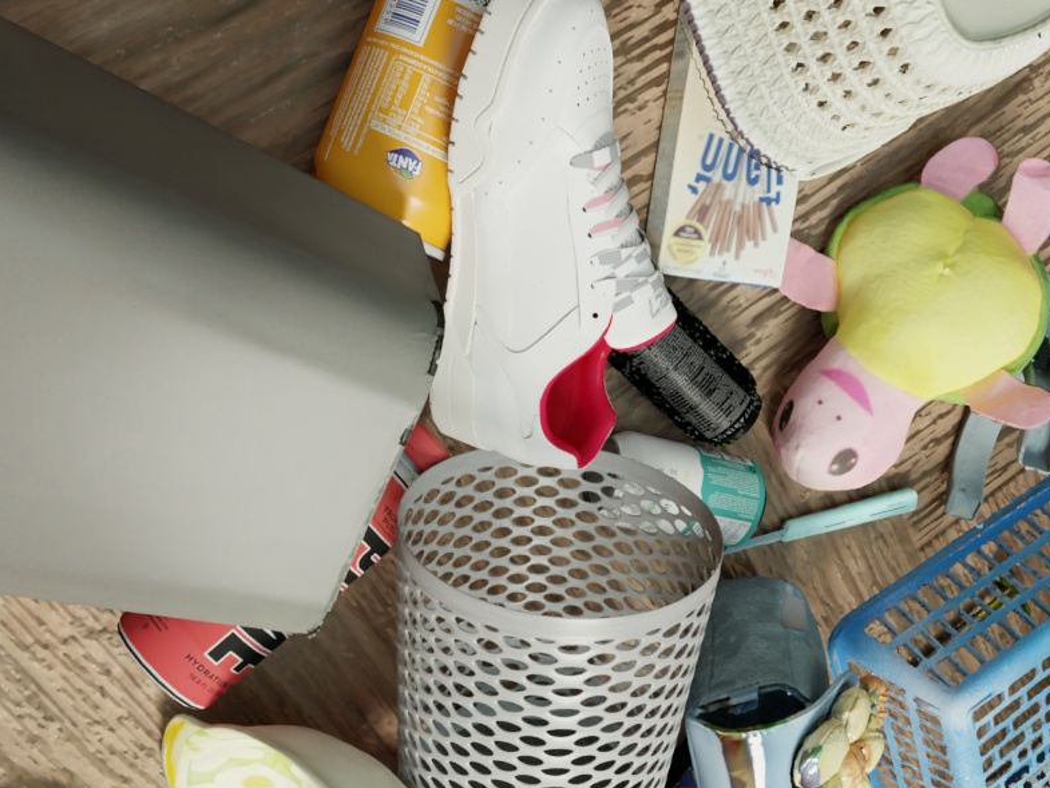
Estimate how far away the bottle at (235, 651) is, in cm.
62.1
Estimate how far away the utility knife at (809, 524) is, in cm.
79.4
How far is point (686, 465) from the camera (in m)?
0.686
